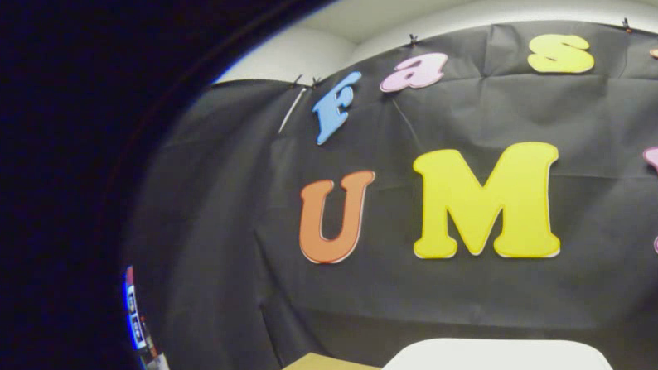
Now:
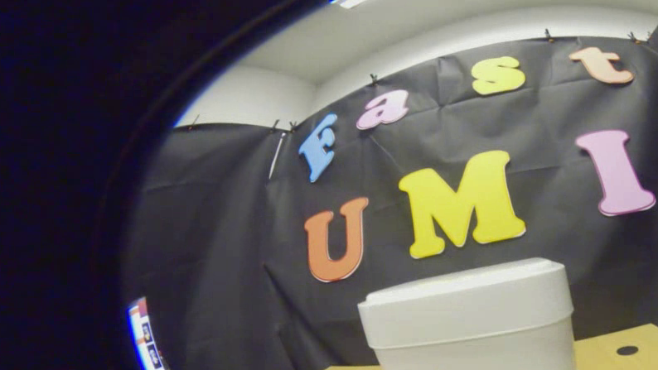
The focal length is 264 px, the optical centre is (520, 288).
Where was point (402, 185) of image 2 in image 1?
[418, 165]
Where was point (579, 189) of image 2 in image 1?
[635, 215]
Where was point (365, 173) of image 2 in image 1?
[377, 142]
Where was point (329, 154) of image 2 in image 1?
[343, 115]
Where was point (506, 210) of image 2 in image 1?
[541, 221]
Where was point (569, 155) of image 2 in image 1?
[632, 168]
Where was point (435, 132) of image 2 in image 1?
[470, 107]
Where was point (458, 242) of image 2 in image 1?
[474, 248]
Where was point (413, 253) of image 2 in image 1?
[418, 251]
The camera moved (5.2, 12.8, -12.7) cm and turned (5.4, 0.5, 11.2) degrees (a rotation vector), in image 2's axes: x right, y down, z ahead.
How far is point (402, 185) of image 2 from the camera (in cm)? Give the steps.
Match in image 1: (418, 165)
Lens distortion: too large to triangulate
Depth ≈ 71.7 cm
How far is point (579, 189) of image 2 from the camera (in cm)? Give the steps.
Match in image 1: (635, 215)
Lens distortion: too large to triangulate
Depth ≈ 67.1 cm
